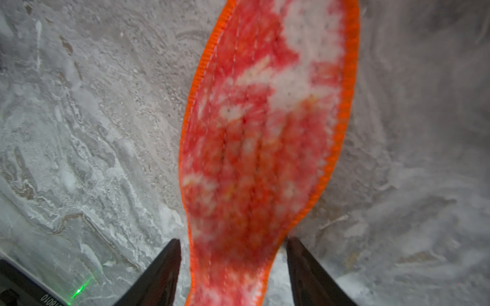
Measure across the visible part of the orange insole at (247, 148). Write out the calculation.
True size ≈ 7.1 cm
Opposite edges: (181, 136), (334, 164)
Apparent size = sqrt((334 - 181)^2 + (164 - 136)^2) = 156 px
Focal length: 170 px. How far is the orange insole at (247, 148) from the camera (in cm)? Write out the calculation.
Distance from the camera = focal length * true size / apparent size = 170 * 7.1 / 156 = 7.7 cm
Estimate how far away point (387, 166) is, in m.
0.07
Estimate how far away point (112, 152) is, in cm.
11.3
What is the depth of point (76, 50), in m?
0.10
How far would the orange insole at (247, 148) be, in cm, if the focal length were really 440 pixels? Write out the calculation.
Distance from the camera = focal length * true size / apparent size = 440 * 7.1 / 156 = 20.0 cm
